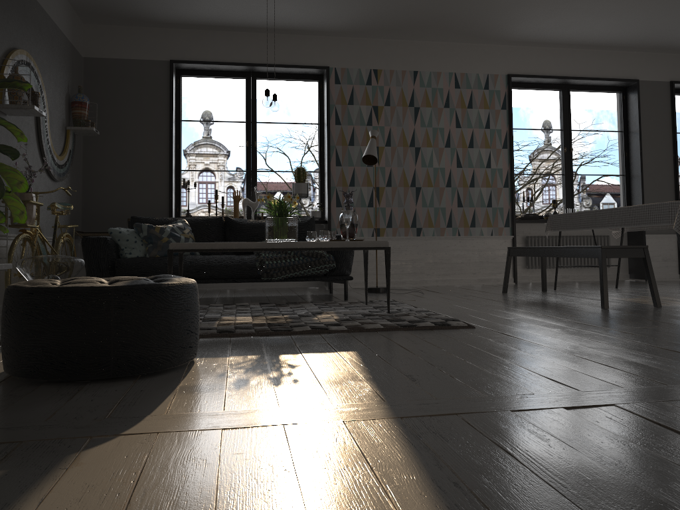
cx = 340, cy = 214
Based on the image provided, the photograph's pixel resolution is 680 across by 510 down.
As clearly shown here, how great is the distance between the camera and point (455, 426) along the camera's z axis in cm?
150

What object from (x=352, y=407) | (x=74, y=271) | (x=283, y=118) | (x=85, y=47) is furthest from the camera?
(x=283, y=118)

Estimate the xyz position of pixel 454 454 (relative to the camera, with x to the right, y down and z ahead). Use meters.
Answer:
(0.25, 0.53, 1.30)

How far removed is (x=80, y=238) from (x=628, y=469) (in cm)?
625

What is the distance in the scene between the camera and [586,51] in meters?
7.60

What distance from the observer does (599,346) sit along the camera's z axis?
105 inches

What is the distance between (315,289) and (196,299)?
430 cm

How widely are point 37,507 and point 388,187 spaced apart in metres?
6.15

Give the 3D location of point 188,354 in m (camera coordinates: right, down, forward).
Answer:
(-0.59, 0.54, 2.29)

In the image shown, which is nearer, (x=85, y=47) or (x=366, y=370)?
(x=366, y=370)

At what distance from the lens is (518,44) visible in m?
7.40

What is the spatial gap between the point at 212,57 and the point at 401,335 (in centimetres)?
480

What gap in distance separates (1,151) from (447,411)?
3.03 metres

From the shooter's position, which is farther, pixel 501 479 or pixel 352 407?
pixel 352 407

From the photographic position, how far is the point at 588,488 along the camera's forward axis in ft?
3.62

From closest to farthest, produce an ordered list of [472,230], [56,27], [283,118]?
[56,27]
[472,230]
[283,118]

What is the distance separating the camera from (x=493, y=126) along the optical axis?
732 centimetres

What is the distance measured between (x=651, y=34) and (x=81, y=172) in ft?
22.4

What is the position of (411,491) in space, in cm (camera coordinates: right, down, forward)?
(13, 52, 111)

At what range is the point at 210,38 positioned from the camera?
6.79 metres

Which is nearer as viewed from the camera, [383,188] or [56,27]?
[56,27]

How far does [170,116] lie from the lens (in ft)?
21.8

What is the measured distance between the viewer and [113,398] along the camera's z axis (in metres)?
1.83
